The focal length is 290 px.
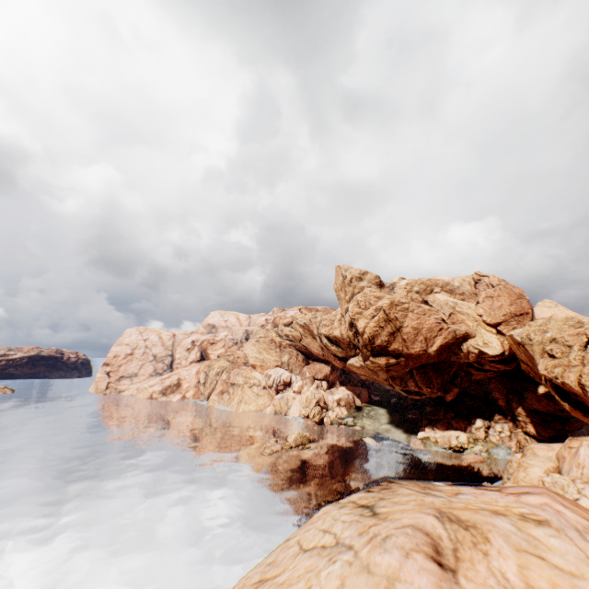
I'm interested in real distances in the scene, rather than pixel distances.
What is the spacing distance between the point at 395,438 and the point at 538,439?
31.3 m

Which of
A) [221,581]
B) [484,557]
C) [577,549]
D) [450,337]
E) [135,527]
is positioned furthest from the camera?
[450,337]

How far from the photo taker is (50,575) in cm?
2448

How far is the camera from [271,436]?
225 ft

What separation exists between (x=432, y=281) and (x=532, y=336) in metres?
27.0

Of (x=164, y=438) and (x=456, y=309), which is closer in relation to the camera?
(x=164, y=438)

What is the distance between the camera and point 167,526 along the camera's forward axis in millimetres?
32000

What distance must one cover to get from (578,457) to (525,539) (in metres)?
42.0

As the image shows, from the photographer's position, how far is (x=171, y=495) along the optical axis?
38.8 metres

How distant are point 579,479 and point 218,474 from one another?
46.2m

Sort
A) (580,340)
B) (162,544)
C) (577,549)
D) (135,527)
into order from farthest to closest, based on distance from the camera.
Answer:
(580,340)
(135,527)
(162,544)
(577,549)

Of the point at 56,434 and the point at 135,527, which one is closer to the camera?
the point at 135,527

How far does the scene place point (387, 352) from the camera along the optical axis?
6431 cm

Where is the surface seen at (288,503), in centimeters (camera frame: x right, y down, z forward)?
(-78, 2730, 3841)

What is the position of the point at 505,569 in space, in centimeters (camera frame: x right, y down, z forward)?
(352, 458, 491)

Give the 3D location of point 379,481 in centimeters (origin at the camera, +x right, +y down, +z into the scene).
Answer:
(1355, 2981, 4688)

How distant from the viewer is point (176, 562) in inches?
1054

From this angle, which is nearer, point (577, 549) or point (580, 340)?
point (577, 549)

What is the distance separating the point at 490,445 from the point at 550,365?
112 feet

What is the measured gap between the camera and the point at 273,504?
3791 centimetres

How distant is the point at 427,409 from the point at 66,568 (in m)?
74.2

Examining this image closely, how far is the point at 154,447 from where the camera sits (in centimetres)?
5647

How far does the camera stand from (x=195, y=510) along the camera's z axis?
3562 centimetres
